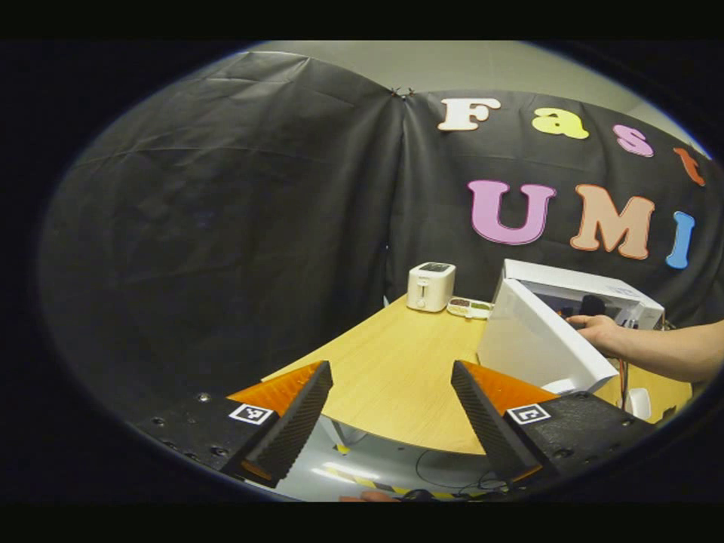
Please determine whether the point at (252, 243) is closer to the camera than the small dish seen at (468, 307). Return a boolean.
True
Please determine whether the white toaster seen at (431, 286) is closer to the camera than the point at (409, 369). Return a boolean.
False
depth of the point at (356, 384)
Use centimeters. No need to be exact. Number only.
44
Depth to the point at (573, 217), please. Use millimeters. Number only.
573
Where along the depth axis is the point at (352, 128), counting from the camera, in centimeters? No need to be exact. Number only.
74
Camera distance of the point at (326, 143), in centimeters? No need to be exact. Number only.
70
